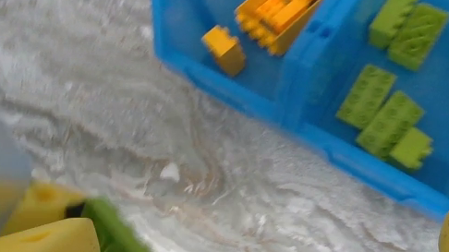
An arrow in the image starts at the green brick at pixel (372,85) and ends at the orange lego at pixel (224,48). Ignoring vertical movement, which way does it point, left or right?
left

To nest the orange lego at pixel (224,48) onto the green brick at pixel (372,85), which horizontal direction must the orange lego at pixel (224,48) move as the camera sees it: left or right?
right

